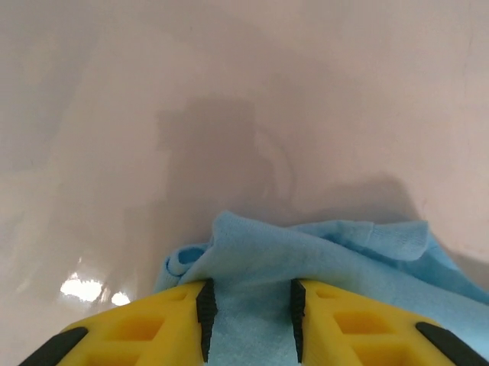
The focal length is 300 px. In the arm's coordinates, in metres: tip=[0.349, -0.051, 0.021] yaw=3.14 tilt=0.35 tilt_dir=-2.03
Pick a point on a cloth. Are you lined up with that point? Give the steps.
Cloth: at (393, 263)
Where the gripper would land: (249, 294)
Offset right in the image ≈ 0.045 m
Offset up in the image ≈ 0.008 m
Image right, in the arm's axes = (cos(yaw), sin(yaw)) = (cos(3.14), sin(3.14)) = (-1.000, 0.002)
Image up, in the arm's axes = (-sin(yaw), cos(yaw)) = (-0.002, -1.000)
Move = offset right * image right + offset up * image up = 0.045 * (-1.000, 0.002) + 0.008 * (-0.002, -1.000) = (-0.045, -0.008) m
New position = tip + move = (0.349, -0.051) + (-0.045, -0.008) = (0.304, -0.059) m
Distance to move = sqrt((-0.045)^2 + (-0.008)^2) = 0.046 m
Lined up (within 0.02 m)? 0.046 >= 0.02, so no
